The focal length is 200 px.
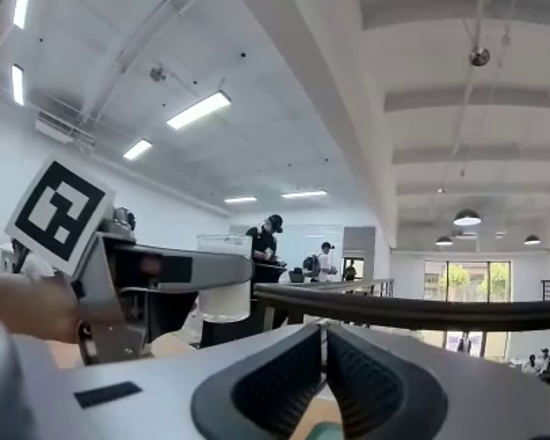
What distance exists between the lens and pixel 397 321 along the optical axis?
41.7 centimetres

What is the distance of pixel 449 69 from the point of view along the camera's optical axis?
1.474 metres

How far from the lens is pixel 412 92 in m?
1.967

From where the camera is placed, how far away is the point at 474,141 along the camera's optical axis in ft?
6.910

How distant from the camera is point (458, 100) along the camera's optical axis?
5.611ft

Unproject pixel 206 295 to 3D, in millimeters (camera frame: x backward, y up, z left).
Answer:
(-204, -76, 72)

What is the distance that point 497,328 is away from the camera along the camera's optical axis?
27.2 centimetres

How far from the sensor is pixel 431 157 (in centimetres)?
269.0

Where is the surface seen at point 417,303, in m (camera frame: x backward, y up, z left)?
(-0.399, -0.209, -0.342)

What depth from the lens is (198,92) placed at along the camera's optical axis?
2.558 meters

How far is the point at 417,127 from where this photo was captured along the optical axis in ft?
7.851
